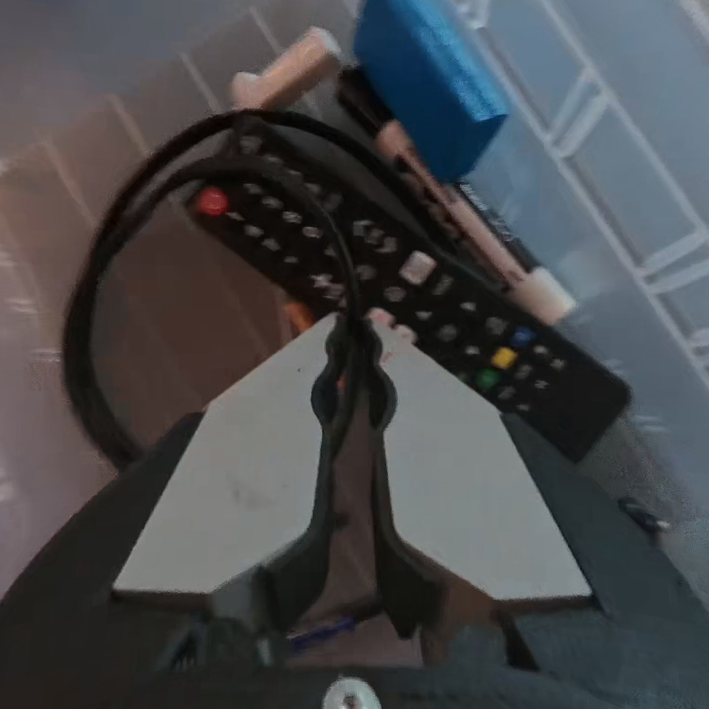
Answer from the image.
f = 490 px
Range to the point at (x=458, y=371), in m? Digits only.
0.107
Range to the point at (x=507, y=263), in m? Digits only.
0.171
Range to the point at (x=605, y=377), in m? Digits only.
0.164
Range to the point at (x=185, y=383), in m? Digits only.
0.200
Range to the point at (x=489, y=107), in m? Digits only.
0.152
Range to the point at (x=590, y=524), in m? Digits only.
0.074
